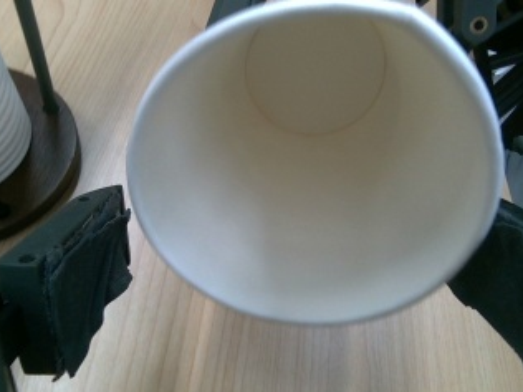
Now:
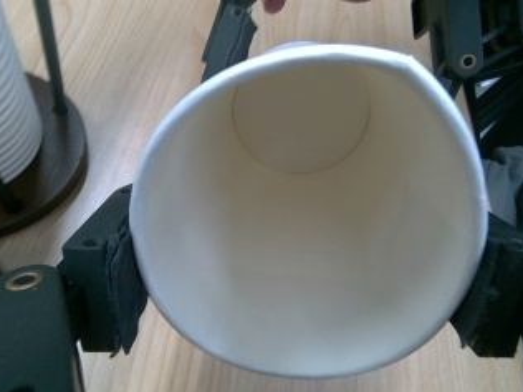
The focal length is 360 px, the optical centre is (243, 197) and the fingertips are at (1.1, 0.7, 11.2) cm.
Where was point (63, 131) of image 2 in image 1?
[54, 131]
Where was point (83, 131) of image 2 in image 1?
[75, 130]
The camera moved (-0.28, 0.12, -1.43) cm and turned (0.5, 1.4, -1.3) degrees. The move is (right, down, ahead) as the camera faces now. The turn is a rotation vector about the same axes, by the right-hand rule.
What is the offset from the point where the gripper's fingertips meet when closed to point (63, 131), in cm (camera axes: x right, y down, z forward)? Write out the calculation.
Match in image 1: (54, 131)
Lens distortion: small
With the camera's turn undone = (54, 131) rotated by (-0.5, -1.4, 1.3) degrees = (44, 129)
Disparity in x = 44 - 63 = -19 px
Pixels from centre = 44 - 243 = -199 px
Depth = (focal length * move right - pixels from centre * move ahead) / disparity = (360 * (-0.28) - (-199) * (-1.43)) / (-19) = (-100.8 - 284.57) / (-19) = -385.37 / (-19) = 20.3 cm
Right of the camera = (x - centre x) * depth / focal length = (63 - 243) * 20.3 / 360 = -10.2 cm
Down from the camera = (y - centre y) * depth / focal length = (131 - 197) * 20.3 / 360 = -3.7 cm
From the fingertips = (right, down, depth) - fingertips = (-10.2, -3.7, 20.3) - (1.1, 0.7, 11.2) = (-11.3, -4.4, 9.1) cm
Between the fingers? no
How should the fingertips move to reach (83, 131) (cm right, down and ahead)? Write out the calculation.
Match in image 1: (75, 130)
Lens distortion: small
With the camera's turn undone = (75, 130) rotated by (-0.5, -1.4, 1.3) degrees = (66, 129)
Disparity in x = 66 - 83 = -17 px
Pixels from centre = 66 - 243 = -177 px
Depth = (focal length * move right - pixels from centre * move ahead) / disparity = (360 * (-0.28) - (-177) * (-1.43)) / (-17) = (-100.8 - 253.11) / (-17) = -353.91 / (-17) = 20.8 cm
Right of the camera = (x - centre x) * depth / focal length = (83 - 243) * 20.8 / 360 = -9.2 cm
Down from the camera = (y - centre y) * depth / focal length = (131 - 197) * 20.8 / 360 = -3.8 cm
From the fingertips = (right, down, depth) - fingertips = (-9.2, -3.8, 20.8) - (1.1, 0.7, 11.2) = (-10.3, -4.5, 9.6) cm
Between the fingers? no
